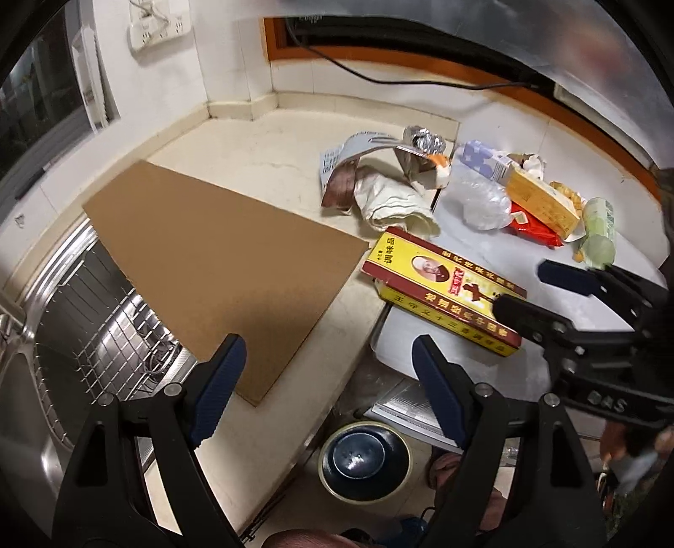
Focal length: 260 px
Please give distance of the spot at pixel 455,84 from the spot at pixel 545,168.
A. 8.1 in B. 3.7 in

A

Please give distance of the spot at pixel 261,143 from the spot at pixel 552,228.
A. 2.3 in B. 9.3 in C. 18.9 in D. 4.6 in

C

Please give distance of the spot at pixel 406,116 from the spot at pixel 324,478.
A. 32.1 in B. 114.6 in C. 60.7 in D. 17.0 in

A

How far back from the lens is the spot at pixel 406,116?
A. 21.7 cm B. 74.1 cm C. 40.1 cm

C

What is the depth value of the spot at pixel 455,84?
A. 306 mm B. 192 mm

A

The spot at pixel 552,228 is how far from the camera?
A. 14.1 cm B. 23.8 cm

B

